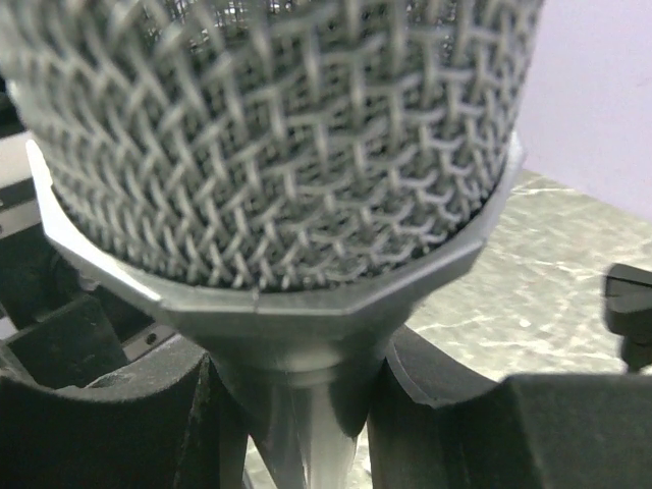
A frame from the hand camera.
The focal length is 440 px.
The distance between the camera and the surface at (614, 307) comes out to 266 millimetres.
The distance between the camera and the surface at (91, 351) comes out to 190 millimetres.
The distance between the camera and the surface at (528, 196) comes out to 803 millimetres.
